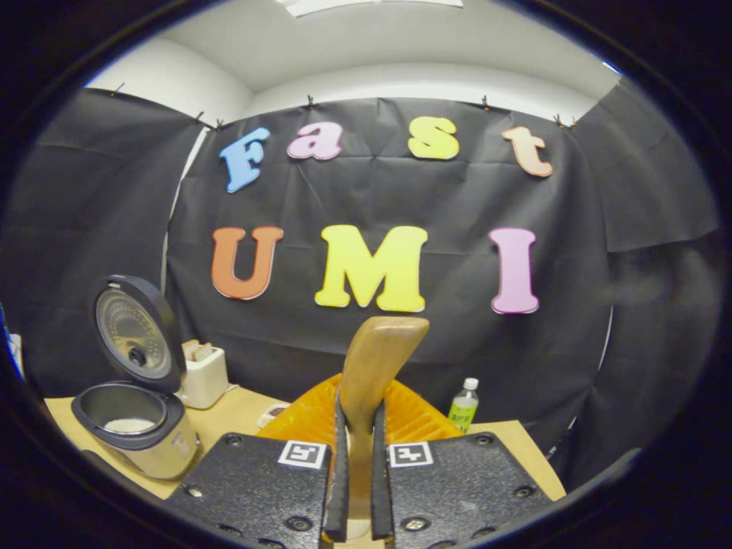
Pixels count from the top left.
<question>Is the bench near <227, 415> farther from the camera than the wooden spoon near <375, 366>, or is it the other way around?</question>
<answer>bench</answer>
<question>How far into the scene is the spot at <345, 456>, counting from the camera? In m, please. Just the number.</question>
<answer>0.061</answer>
<question>Nearer to camera: the spot at <385, 444>, or the spot at <306, 242>?</question>
<answer>spot at <385, 444></answer>
<question>Find the difference in distance from the camera, the spot at <489, 250> versus the spot at <342, 447>. In m, please. Just the number.</question>
<answer>0.661</answer>
<question>How far does the camera sit from the spot at <245, 174>? In m, please. Just the number.</question>
<answer>0.924</answer>
<question>Find the depth of the spot at <337, 450>. In m, please. Just the number.</question>
<answer>0.063</answer>
